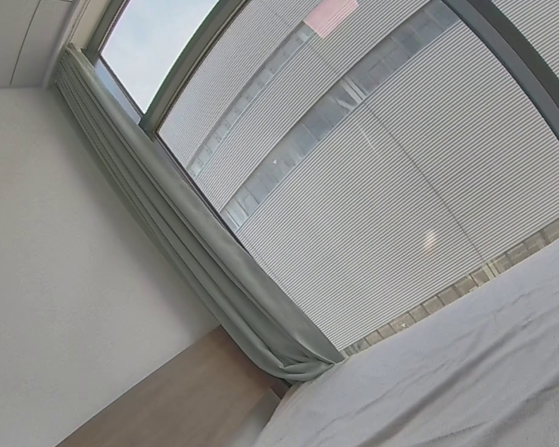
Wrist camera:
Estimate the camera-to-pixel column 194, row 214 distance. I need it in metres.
1.48
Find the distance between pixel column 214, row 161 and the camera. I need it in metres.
1.61
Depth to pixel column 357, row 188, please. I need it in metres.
1.27
